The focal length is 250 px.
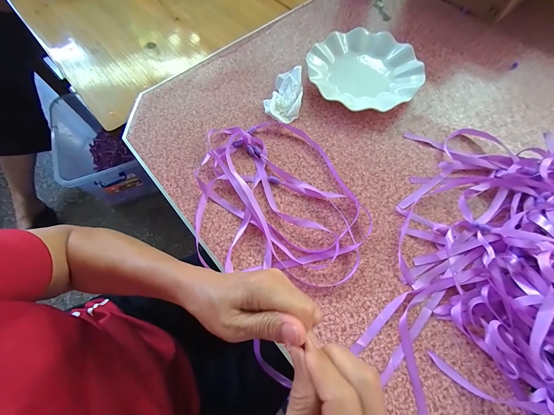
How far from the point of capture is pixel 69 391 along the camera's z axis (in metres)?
0.230

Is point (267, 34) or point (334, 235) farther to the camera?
point (267, 34)

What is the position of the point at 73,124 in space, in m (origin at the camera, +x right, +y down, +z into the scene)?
(-0.952, -0.390, 1.182)

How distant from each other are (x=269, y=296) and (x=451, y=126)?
1.293 feet

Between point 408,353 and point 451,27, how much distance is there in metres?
0.580

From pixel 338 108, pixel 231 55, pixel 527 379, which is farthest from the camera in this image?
pixel 231 55

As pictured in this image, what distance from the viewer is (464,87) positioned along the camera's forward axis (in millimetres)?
425

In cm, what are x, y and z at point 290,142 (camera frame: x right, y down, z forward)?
(2.1, -10.1, 39.2)

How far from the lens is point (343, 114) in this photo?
16.07 inches

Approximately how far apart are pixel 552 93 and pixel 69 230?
29.68 inches

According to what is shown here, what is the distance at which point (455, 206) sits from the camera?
34.8 centimetres

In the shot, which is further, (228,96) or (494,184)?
(228,96)

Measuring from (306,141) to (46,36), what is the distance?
34.46 inches

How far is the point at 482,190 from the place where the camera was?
0.344 m

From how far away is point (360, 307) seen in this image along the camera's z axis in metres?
0.299

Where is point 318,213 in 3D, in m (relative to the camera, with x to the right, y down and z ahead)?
(0.056, 0.008, 0.346)

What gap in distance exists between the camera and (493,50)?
45.4 centimetres

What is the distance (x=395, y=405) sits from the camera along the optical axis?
261 mm

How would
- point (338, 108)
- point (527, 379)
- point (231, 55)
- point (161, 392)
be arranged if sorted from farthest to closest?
point (231, 55) > point (338, 108) > point (161, 392) > point (527, 379)

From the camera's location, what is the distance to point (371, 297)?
30.3 cm

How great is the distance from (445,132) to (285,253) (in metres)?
0.315

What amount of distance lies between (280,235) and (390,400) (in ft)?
0.698

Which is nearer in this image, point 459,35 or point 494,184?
point 494,184
